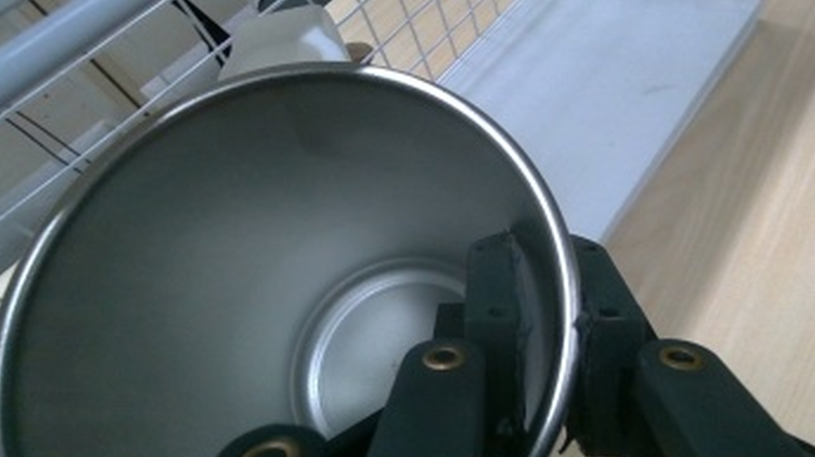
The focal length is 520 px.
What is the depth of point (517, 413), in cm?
8.0
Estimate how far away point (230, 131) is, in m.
0.13
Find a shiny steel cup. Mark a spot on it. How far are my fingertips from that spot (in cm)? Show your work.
Where the fingertips would meet: at (527, 278), depth ≈ 11.4 cm
Shiny steel cup: at (240, 271), depth ≈ 15.8 cm
Forward = object depth − fingertip depth = 15.8 − 11.4 = 4.4 cm
Right of the fingertips ≈ -8.5 cm
Down from the fingertips ≈ 0.1 cm
Total distance = √(forward² + right² + down²) = √(4.4² + (-8.5)² + 0.1²) = 9.6 cm
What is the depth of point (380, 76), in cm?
11.4
